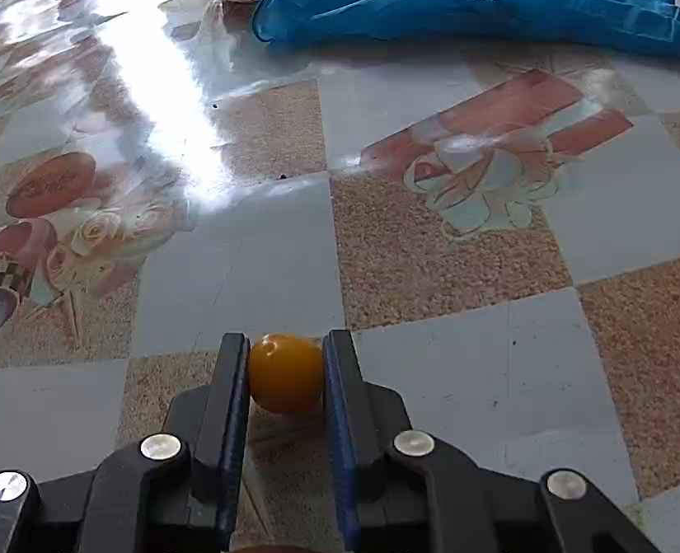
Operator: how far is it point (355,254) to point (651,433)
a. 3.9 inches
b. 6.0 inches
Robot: a
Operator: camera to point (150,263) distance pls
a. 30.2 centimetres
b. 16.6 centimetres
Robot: b
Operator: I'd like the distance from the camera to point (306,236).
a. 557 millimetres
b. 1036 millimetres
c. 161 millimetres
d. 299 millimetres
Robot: c
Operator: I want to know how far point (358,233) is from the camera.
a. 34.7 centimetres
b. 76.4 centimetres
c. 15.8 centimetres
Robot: c
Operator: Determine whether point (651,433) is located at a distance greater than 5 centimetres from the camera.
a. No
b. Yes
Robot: b
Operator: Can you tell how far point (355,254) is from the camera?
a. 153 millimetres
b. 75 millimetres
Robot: a
